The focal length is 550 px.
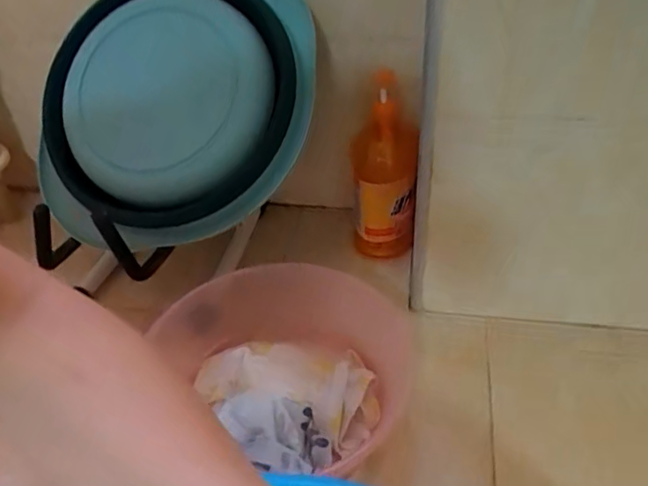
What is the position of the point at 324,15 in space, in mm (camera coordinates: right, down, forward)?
(1, -282, 678)

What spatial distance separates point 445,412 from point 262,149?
1.241 ft

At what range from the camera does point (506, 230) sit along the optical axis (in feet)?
2.30

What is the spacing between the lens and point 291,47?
66.5 centimetres

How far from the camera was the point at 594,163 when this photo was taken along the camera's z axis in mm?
586

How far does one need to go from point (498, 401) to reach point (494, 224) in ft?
0.72

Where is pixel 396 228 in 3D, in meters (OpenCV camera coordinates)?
(0.105, -0.021, 0.792)

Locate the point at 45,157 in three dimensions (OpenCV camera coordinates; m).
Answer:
(-0.362, -0.111, 0.709)

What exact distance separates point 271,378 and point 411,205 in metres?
0.31

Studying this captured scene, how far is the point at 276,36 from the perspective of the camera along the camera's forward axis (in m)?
0.67

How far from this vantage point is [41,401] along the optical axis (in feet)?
0.82

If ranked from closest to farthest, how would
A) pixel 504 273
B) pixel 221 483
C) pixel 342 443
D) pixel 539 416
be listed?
pixel 221 483 < pixel 342 443 < pixel 539 416 < pixel 504 273

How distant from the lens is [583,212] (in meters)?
0.66

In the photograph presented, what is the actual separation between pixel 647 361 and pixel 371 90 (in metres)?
0.48

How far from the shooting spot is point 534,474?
56.9 centimetres

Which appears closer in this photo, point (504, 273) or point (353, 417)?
point (353, 417)

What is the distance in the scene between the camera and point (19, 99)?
0.91 metres

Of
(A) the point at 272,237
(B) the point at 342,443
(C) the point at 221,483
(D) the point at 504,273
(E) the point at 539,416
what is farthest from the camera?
(A) the point at 272,237

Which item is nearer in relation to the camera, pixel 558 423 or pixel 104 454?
pixel 104 454

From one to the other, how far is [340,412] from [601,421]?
294 mm

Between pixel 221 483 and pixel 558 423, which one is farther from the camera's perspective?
pixel 558 423

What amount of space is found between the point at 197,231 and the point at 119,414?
0.43 metres

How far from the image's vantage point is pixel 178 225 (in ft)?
2.19
